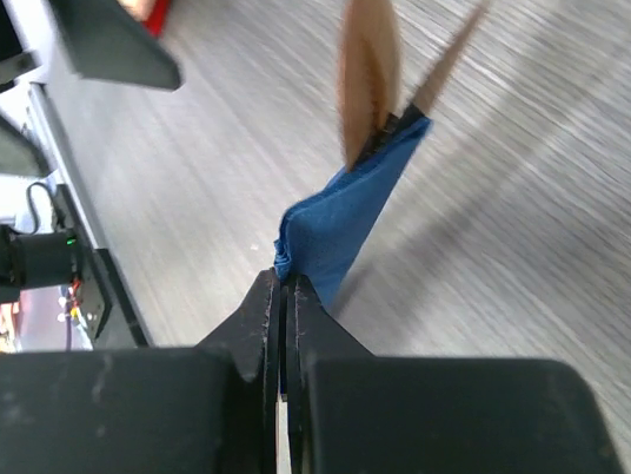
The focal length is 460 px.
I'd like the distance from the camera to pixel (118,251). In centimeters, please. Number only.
45.7
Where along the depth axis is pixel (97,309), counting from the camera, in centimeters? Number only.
48.3
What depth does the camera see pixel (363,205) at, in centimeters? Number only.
13.3
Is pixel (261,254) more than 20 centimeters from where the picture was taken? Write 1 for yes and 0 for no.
1
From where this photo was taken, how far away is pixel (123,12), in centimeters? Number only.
21.3
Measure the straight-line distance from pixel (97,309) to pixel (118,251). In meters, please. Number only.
0.076
